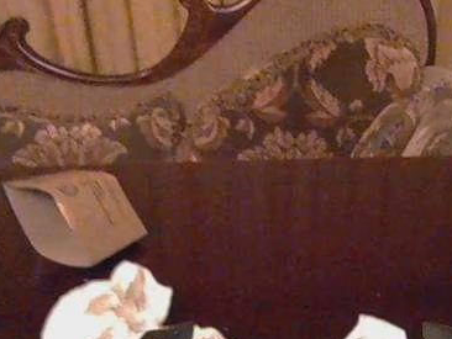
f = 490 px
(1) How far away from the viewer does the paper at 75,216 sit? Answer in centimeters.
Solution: around 33.0 cm
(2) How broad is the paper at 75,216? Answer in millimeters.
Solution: around 77 mm
